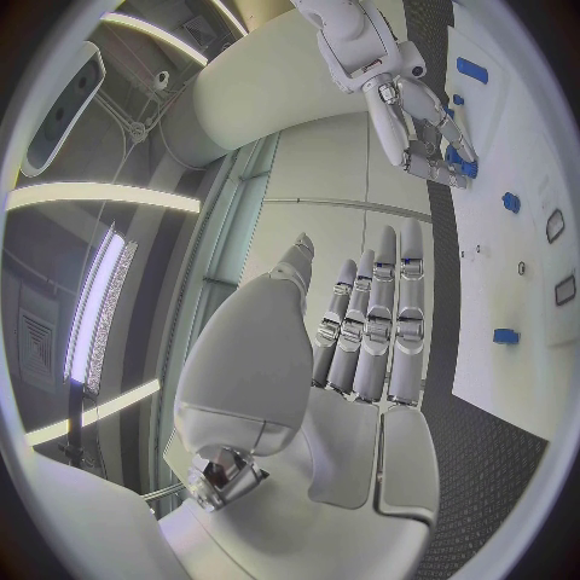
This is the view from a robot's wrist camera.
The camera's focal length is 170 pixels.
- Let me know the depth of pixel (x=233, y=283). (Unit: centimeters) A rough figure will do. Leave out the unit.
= 161
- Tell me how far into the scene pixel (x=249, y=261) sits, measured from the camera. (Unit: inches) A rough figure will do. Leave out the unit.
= 55
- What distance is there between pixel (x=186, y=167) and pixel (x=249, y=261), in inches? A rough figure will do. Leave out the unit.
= 63
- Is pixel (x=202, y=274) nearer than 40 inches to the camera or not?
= no
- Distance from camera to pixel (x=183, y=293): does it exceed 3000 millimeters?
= no
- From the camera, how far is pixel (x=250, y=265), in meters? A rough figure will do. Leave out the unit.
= 1.38
